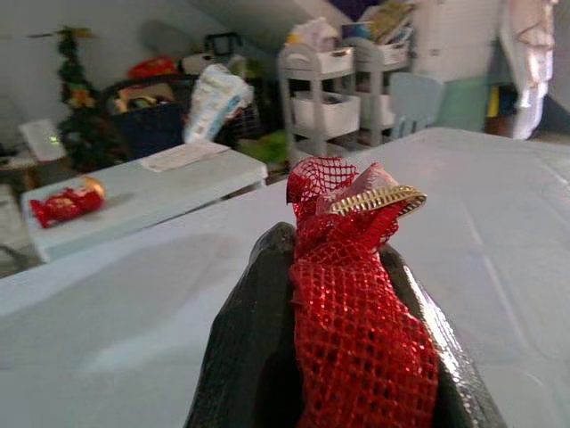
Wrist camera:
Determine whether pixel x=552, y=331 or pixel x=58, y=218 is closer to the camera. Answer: pixel x=552, y=331
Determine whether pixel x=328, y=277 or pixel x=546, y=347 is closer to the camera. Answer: pixel x=328, y=277
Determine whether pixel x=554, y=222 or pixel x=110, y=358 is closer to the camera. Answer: pixel x=110, y=358
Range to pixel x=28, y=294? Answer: 29.0 cm
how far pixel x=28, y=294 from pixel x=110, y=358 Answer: 12.3 cm
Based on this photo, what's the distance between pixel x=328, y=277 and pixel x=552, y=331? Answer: 21.1 cm
